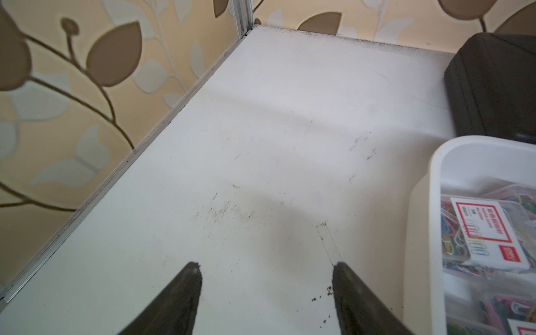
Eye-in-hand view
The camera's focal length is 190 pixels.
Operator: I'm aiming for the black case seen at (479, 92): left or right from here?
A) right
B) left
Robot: A) right
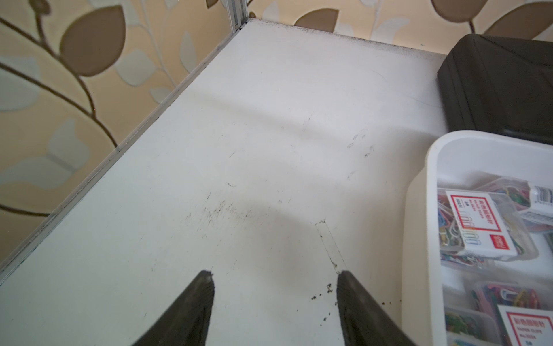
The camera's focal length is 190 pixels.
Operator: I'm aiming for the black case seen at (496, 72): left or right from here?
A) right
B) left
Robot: A) right
